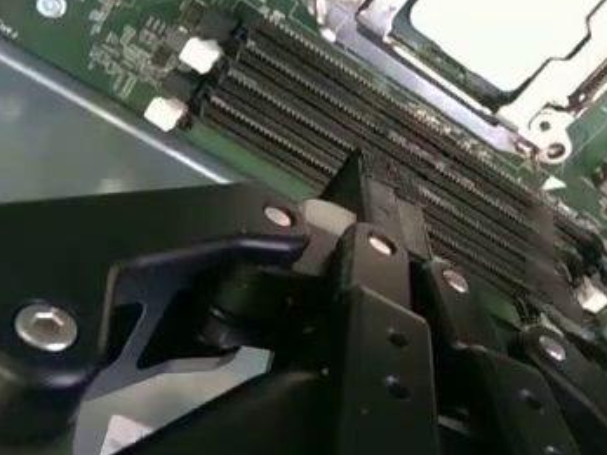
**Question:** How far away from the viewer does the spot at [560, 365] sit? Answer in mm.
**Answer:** 115 mm

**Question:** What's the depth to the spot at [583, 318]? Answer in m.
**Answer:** 0.247 m

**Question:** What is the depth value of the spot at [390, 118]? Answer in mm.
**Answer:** 207 mm

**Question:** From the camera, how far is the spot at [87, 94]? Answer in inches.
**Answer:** 8.1 in

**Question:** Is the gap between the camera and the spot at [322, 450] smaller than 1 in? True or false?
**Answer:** False

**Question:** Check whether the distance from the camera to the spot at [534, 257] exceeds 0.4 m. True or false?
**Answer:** False

